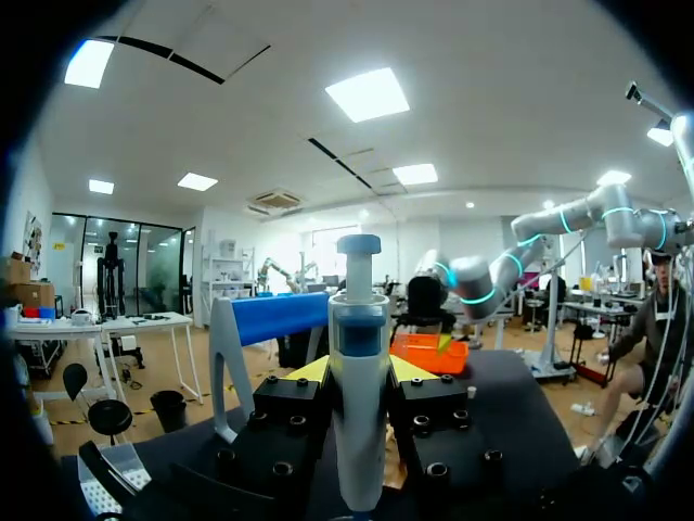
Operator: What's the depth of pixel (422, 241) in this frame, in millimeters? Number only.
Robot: 5432
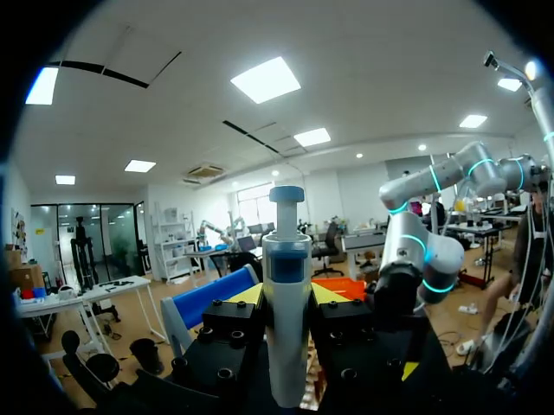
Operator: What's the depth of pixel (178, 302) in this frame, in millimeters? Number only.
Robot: 279
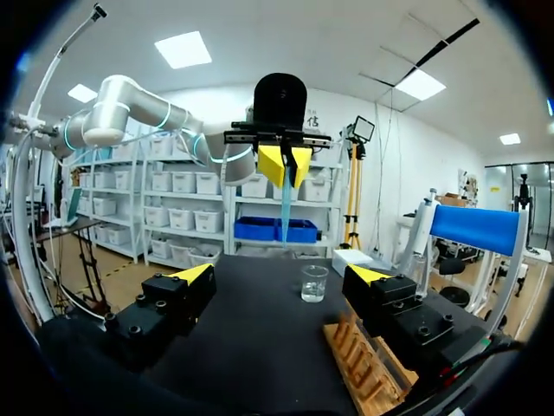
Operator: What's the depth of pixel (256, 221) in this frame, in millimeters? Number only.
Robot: 2266
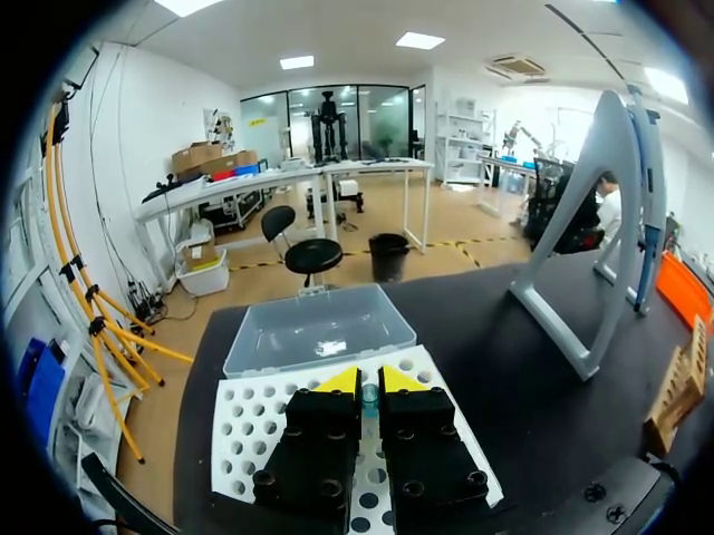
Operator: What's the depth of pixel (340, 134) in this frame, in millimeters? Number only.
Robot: 2521
